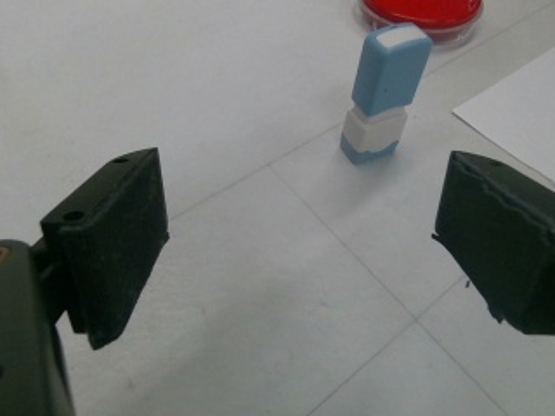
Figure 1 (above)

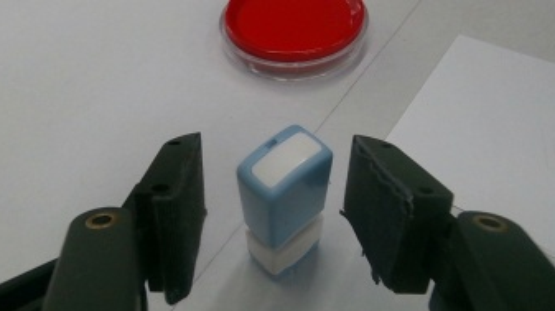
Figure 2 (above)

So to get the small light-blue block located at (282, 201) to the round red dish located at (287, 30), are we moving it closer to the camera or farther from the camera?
farther
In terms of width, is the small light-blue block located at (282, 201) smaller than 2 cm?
no
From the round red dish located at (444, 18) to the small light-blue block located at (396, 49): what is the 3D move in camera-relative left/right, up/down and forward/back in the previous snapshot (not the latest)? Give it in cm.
6 cm left / 6 cm down / 9 cm back
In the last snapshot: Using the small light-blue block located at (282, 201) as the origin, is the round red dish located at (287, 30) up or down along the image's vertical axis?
up
